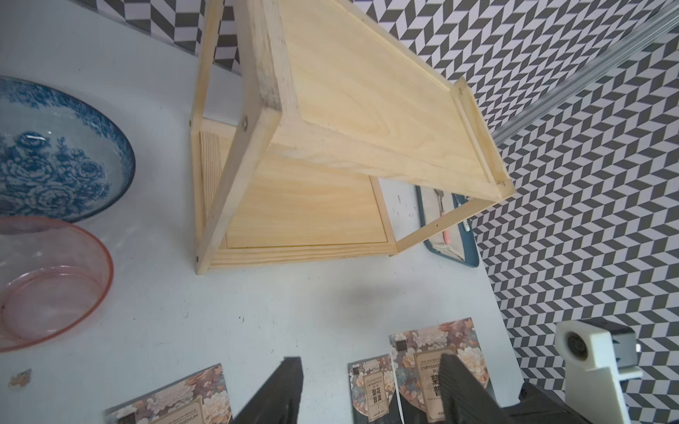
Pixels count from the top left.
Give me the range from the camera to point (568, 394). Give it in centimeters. 21.5 centimeters
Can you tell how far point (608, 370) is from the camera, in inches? 7.2 inches
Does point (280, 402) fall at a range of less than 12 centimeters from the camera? yes
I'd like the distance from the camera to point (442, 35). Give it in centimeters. 44.3 centimeters
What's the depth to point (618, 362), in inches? 7.3 inches
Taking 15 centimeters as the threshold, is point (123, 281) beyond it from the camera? yes
